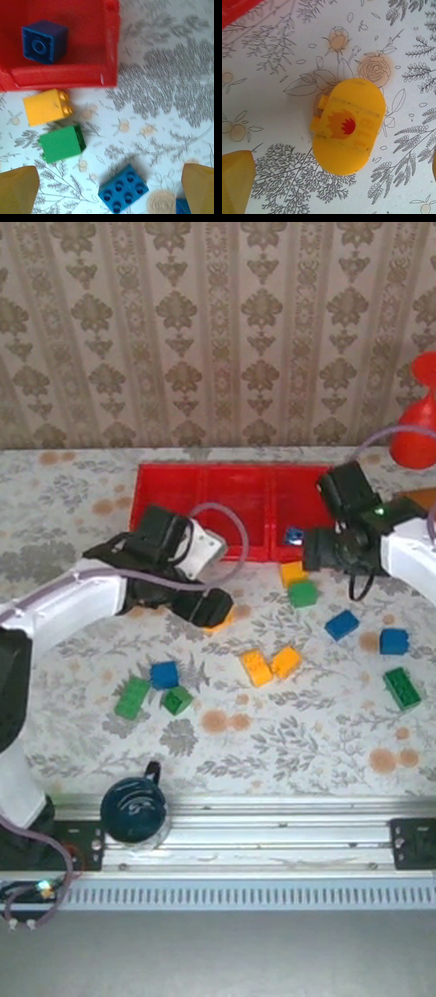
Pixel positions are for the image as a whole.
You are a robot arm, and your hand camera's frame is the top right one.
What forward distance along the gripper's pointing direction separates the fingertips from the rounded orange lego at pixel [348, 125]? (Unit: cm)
Something like 4.3 centimetres.

